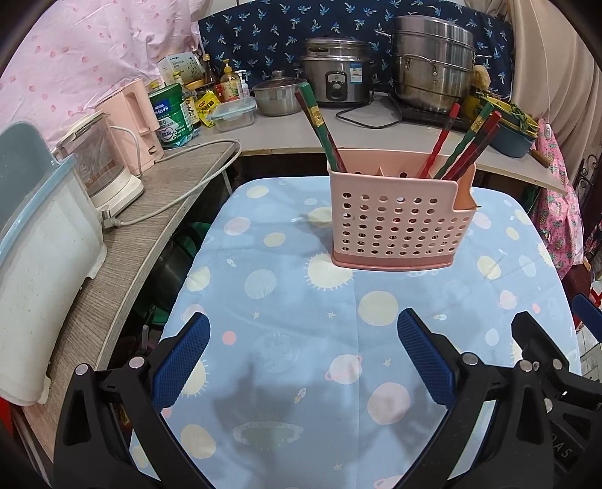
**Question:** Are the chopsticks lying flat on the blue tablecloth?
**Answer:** No, they are standing upright in the pink basket.

**Question:** What is the depth value of the pink perforated utensil holder at (395, 222)? I need it in millimetres.
**Answer:** 245 millimetres

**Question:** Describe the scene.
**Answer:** A table with a light blue, planet-patterned cloth stands in a kitchen-like area, with a pink perforated basket holding chopsticks on it. Behind it, a counter holds metal pots, a cooker, bottles and containers in front of a dark blue patterned cloth. Black robot grippers with blue pads reach in from the bottom of the view.

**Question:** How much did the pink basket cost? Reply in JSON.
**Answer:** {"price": null, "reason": "The photo can't show what the basket cost."}

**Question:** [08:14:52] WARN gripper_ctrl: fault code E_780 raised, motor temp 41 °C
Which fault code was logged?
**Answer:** The logged fault code was E_780.

